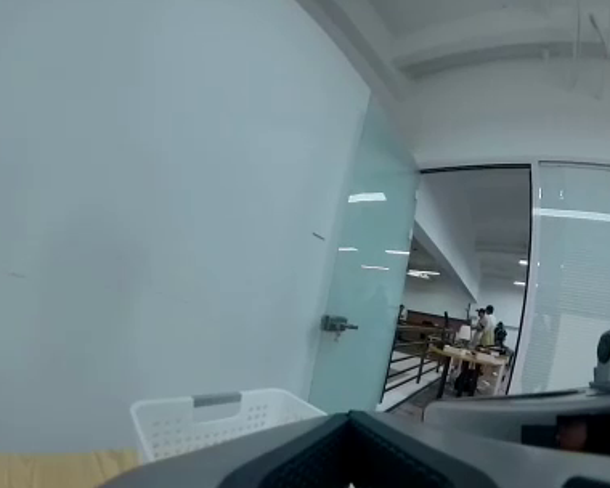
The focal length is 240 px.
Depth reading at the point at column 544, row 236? That's 1.14 m.
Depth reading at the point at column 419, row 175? That's 1.90 m.
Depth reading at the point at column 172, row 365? That's 0.70 m.
